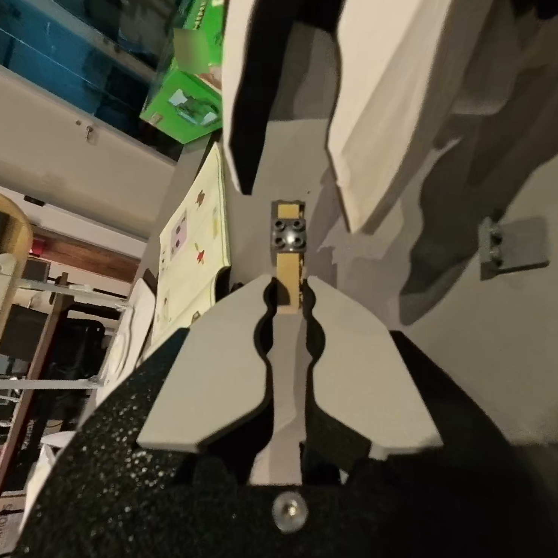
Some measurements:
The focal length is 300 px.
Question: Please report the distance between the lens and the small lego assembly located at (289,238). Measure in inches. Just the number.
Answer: 5.3

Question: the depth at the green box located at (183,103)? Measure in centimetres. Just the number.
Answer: 37.3

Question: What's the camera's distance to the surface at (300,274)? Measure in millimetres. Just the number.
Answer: 134

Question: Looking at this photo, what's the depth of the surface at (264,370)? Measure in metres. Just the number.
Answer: 0.079

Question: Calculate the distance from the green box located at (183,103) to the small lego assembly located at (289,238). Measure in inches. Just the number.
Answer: 12.7

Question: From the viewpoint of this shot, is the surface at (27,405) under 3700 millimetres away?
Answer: yes

